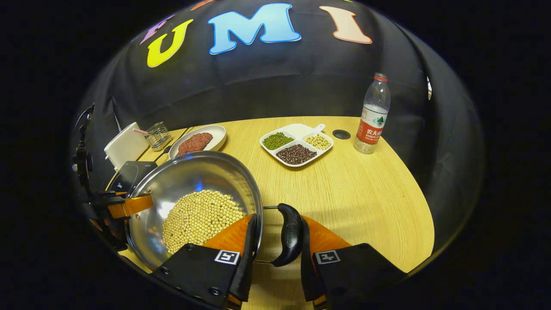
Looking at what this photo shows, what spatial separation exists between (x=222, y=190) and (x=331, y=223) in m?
0.188

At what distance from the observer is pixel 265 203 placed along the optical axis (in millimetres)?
229

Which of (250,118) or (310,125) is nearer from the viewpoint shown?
(310,125)

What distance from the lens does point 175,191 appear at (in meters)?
0.214

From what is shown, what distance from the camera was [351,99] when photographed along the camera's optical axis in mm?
442

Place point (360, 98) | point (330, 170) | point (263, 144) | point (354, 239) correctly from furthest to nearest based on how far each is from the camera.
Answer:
point (360, 98)
point (263, 144)
point (330, 170)
point (354, 239)

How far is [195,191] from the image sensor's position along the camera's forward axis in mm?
223

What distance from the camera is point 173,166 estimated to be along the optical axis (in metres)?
0.216

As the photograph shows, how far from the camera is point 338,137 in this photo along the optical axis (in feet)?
1.207

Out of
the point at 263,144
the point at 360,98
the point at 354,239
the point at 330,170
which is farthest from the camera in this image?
the point at 360,98

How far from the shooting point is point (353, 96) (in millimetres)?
432

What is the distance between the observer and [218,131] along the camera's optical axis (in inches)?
17.37

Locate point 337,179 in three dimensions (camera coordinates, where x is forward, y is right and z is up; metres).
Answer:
(0.250, 0.119, -0.046)

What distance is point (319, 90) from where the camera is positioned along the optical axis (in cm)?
43.9

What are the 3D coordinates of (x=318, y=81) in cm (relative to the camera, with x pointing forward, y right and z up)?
(41.6, 15.2, 31.7)

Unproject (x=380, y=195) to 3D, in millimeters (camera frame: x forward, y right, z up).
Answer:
(201, 198, -79)

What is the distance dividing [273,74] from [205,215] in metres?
0.511

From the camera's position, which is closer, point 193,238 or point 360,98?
point 193,238

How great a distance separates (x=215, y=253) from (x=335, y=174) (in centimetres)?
25.5

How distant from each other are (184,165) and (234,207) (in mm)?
135

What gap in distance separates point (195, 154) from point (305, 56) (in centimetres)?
48.8

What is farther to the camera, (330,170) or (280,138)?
(280,138)

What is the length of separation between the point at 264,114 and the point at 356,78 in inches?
16.09
